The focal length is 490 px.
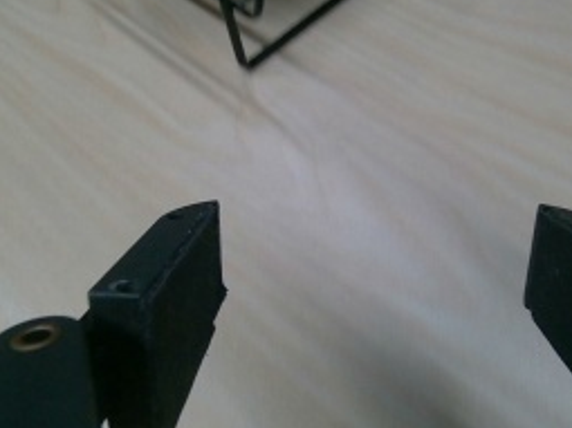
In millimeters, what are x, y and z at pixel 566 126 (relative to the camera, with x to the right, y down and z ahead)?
(106, -33, 175)

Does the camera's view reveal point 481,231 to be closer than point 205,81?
Yes

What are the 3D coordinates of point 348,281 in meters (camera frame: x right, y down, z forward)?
(0.021, 0.022, 0.158)

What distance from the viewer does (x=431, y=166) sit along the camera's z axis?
0.572 feet

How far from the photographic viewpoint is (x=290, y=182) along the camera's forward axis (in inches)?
7.09

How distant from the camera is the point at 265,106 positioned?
200mm

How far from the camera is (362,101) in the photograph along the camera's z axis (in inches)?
7.65

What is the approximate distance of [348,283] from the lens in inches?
6.21

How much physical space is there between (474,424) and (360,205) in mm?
77

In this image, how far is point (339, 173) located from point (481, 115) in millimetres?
61

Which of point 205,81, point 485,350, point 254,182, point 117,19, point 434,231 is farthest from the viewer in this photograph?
point 117,19

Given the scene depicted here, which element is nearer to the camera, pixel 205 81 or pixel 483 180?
pixel 483 180

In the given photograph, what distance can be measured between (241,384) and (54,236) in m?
0.09

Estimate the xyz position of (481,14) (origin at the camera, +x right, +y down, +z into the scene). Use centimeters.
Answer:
(8.8, -9.0, 21.0)

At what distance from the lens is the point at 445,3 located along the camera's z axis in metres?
0.22

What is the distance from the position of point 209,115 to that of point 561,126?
13.8cm

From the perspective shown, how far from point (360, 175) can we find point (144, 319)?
0.12 m

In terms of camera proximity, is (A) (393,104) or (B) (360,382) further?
(A) (393,104)

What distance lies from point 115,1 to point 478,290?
0.22 metres

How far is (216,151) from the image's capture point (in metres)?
0.19

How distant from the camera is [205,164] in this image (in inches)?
7.47

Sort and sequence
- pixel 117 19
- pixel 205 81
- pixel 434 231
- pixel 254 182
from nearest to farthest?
pixel 434 231
pixel 254 182
pixel 205 81
pixel 117 19

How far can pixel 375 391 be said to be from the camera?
0.14 meters
